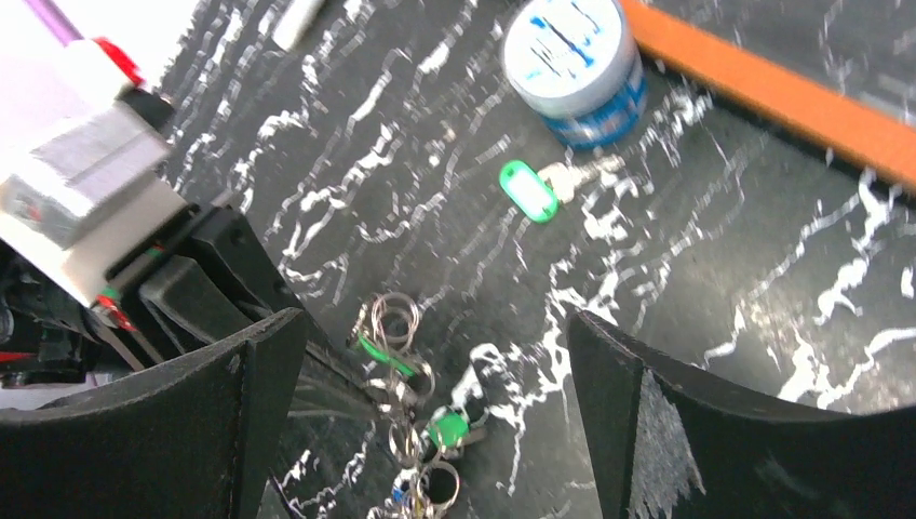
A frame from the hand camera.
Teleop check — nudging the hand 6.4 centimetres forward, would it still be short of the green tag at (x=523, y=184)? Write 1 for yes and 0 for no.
1
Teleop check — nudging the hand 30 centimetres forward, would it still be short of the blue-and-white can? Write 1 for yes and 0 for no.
0
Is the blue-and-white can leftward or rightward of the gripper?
right
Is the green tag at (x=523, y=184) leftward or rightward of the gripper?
right
